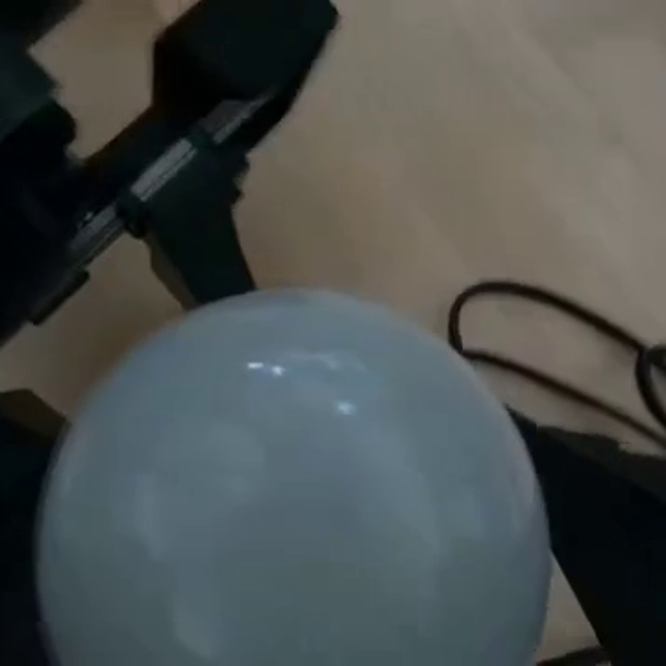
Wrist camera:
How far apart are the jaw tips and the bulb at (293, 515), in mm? 38 millimeters
